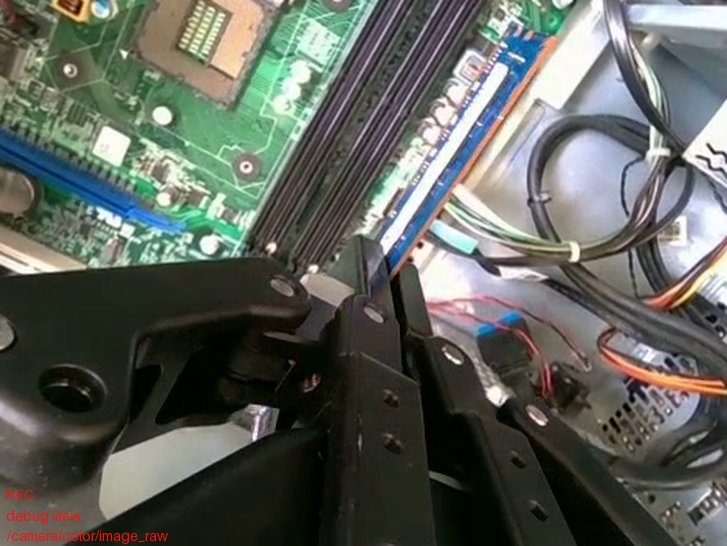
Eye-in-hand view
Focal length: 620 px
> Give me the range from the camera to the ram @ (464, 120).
9.7 inches
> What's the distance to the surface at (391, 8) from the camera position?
9.2 inches
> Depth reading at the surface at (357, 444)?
3.1 inches
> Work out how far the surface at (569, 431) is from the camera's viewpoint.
4.5 inches
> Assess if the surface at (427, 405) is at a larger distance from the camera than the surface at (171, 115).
no
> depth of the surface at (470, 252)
10.5 inches
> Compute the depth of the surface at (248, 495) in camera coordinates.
2.8 inches
